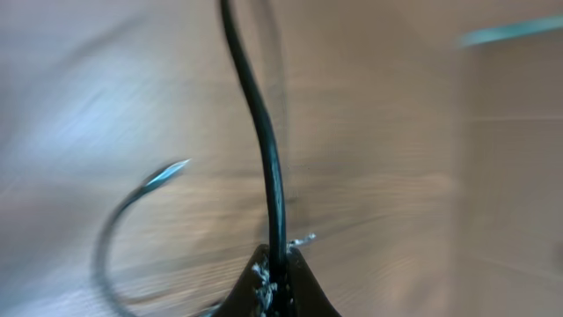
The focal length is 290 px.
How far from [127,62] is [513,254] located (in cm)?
93.8

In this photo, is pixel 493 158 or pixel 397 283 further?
pixel 493 158

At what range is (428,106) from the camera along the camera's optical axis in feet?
2.032

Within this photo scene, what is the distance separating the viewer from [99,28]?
207 mm

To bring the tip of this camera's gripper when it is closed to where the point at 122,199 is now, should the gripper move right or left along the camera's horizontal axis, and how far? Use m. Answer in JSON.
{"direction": "left", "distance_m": 0.124}

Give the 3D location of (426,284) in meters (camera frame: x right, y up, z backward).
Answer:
(0.340, -0.297, -0.671)

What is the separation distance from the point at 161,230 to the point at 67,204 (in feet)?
0.236

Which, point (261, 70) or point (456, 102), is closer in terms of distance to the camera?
point (261, 70)

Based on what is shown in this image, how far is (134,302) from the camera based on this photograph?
0.765ft

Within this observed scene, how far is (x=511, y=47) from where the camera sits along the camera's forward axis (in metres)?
0.734

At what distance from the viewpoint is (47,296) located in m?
0.195

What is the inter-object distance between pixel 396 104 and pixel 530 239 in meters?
0.545

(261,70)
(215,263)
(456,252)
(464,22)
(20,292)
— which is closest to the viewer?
(20,292)

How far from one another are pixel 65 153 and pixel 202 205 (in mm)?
115

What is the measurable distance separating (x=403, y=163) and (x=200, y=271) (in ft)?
1.407

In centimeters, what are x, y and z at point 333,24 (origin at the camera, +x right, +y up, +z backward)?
(7.0, 18.3, -38.6)

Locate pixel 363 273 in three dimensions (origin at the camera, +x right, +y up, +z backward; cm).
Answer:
(13.6, -19.1, -47.5)

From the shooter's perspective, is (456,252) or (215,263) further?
(456,252)

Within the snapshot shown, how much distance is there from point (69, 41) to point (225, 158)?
15.1cm

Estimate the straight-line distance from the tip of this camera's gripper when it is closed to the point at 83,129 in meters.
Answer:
0.186

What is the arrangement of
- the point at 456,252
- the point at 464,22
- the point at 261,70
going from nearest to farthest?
the point at 261,70 → the point at 464,22 → the point at 456,252

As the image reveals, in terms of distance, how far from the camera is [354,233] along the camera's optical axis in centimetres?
44.9

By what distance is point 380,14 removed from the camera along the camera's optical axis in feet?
1.527

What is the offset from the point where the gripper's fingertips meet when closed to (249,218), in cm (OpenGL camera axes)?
(-3.5, -3.1, -21.3)

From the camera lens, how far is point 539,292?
695 mm

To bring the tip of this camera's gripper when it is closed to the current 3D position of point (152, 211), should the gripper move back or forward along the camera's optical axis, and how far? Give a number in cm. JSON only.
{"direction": "forward", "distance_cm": 14.4}

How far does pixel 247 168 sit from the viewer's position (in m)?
0.303
